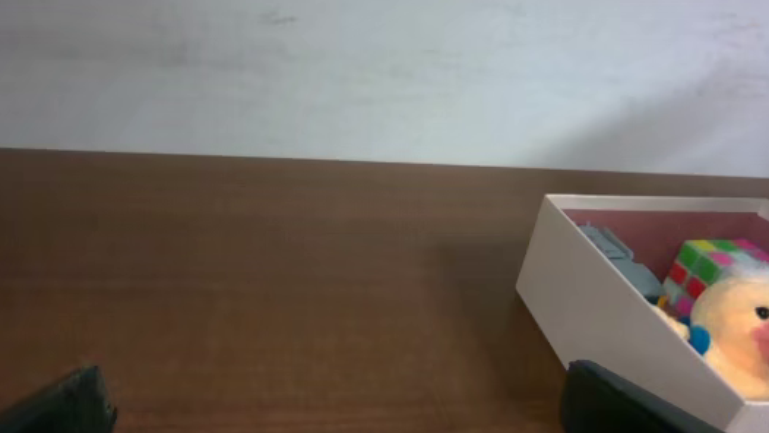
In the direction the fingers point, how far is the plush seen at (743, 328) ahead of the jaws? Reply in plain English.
Along the gripper's pointing direction, the plush seen at (743, 328) lies ahead of the fingertips by 5.1 in.
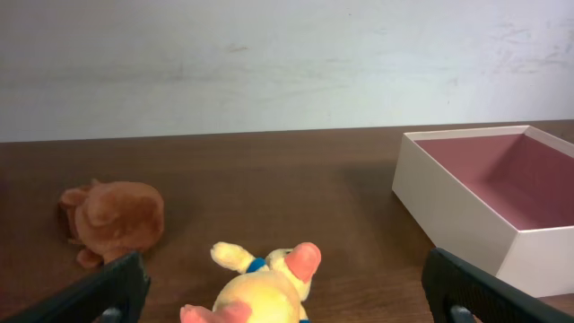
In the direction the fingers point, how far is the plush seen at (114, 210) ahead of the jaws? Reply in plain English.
Along the gripper's pointing direction, the plush seen at (114, 210) lies ahead of the fingertips by 6.5 in.
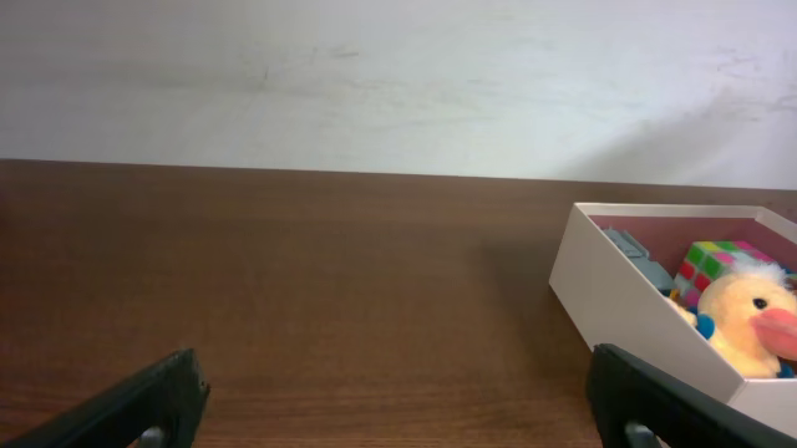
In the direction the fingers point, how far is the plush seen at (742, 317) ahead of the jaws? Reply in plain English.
Along the gripper's pointing direction, the plush seen at (742, 317) lies ahead of the fingertips by 5.1 in.
